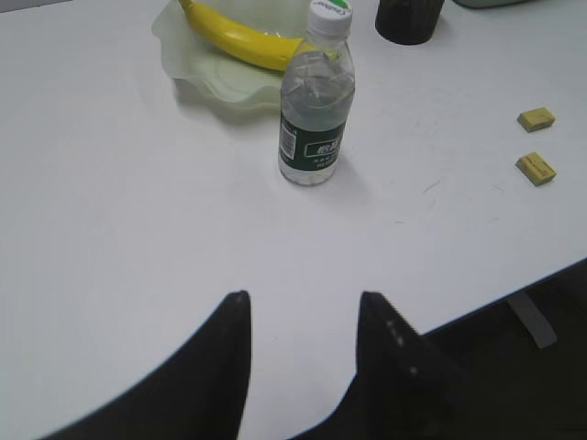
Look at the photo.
Depth reading at the bottle? (Unit: centimetres)
Answer:
Approx. 34.0 cm.
The yellow eraser at pixel (533, 165) width? (Unit: centimetres)
Answer:
Approx. 3.2 cm.
